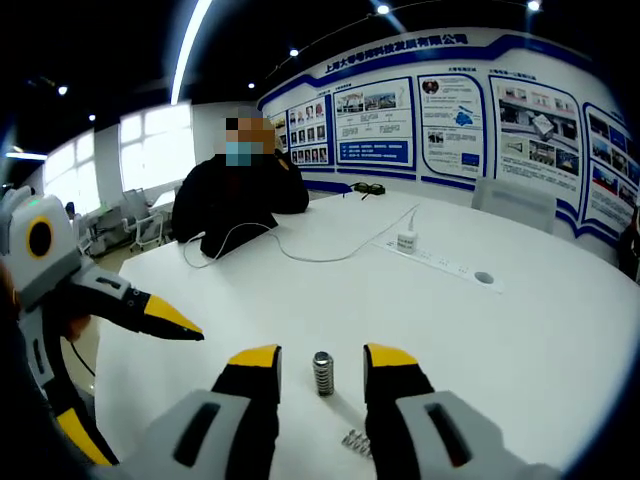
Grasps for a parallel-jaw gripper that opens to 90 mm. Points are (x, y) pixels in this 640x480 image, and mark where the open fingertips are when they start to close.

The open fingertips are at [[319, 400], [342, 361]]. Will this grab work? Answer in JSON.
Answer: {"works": true}

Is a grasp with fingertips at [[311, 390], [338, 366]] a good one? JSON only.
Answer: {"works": true}

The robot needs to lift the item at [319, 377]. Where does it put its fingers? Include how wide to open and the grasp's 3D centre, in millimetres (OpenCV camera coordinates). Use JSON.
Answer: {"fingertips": [[302, 379], [347, 375]], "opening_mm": 37, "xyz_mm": [1, 107, 149]}

